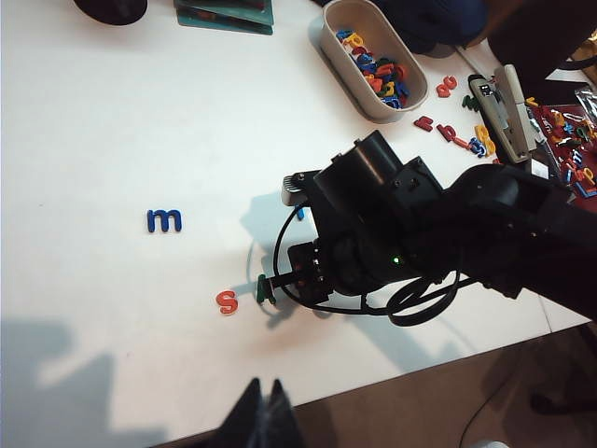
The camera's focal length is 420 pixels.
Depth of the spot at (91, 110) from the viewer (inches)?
18.2 inches.

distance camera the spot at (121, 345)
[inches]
15.7 inches.

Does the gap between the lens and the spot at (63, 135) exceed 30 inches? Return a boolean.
False

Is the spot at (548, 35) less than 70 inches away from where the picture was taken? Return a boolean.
True

